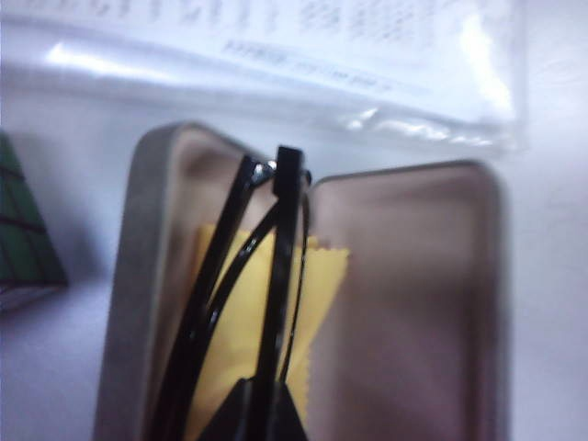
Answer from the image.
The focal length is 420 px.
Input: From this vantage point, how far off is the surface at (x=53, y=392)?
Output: Its depth is about 13.6 centimetres.
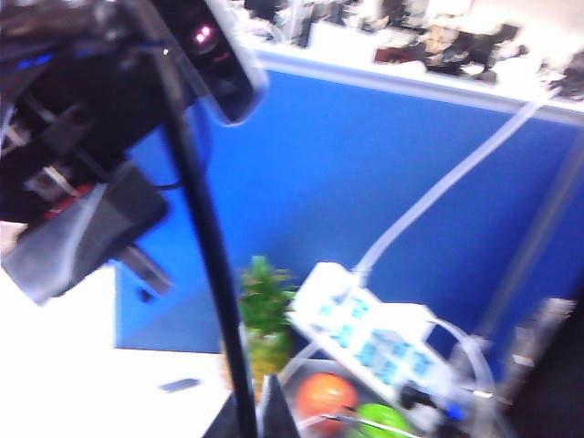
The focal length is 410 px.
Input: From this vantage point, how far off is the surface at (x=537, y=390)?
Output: Its depth is about 37.8 centimetres.
